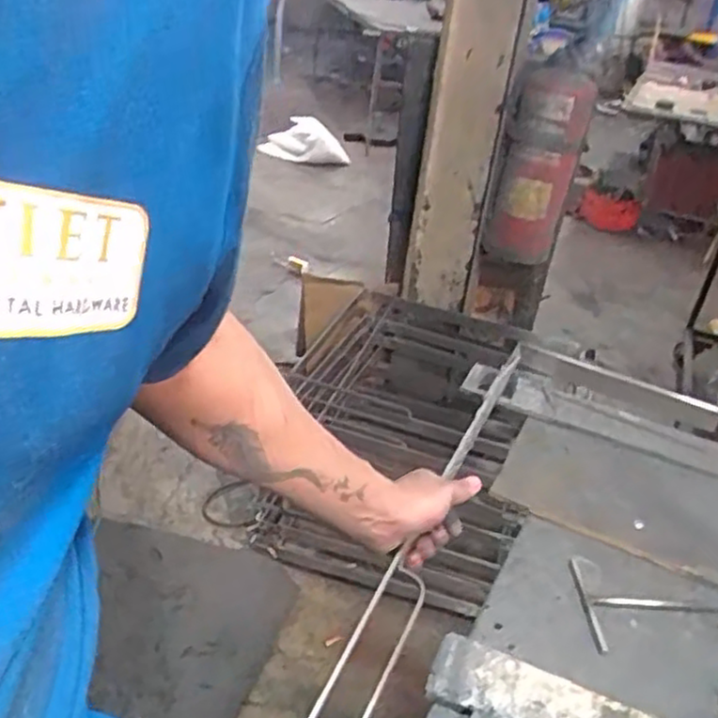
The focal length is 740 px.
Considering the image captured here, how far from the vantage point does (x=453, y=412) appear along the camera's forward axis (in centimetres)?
207.8

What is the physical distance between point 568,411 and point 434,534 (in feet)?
0.902

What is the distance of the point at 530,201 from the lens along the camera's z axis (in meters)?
1.799

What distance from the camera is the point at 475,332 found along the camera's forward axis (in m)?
2.322

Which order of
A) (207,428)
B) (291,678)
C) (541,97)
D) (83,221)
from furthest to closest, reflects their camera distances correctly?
(541,97) → (291,678) → (207,428) → (83,221)

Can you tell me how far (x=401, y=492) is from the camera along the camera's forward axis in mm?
641

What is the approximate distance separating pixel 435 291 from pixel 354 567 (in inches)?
32.66

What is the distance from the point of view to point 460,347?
2246mm

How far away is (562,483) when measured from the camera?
81.0 cm

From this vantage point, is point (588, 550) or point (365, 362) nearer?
point (588, 550)

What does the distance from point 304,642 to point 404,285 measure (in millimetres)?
1038

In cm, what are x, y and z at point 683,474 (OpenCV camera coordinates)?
(35.2, 12.5, 80.6)

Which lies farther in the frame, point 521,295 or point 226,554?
point 521,295

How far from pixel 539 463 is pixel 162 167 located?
2.263 ft

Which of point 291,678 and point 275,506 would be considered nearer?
point 291,678

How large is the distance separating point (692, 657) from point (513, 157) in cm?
139.4

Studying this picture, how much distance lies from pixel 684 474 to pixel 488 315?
1.529 m

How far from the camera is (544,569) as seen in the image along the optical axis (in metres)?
0.698

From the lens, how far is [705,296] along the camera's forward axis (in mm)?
2497

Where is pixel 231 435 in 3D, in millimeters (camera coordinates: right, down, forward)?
(-89, 53, 517)

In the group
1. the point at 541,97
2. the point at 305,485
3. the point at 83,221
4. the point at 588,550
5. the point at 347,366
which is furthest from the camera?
the point at 347,366

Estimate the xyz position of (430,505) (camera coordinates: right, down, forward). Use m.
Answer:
(0.063, 0.128, 0.652)

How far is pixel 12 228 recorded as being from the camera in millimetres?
185
